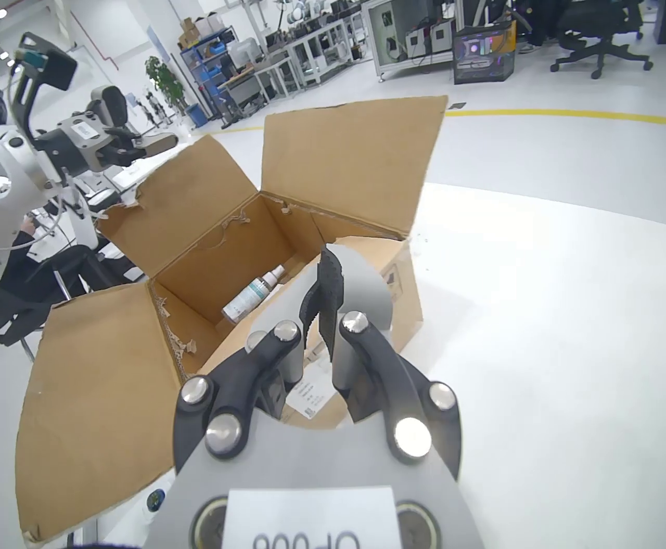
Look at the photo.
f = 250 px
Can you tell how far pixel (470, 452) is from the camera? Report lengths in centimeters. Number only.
23.5

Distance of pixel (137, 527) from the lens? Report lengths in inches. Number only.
20.8

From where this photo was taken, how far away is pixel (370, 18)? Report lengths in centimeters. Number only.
270.7

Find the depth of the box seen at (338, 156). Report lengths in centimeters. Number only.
30.3

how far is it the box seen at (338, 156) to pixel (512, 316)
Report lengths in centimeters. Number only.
29.3

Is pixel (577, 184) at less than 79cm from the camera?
Nope

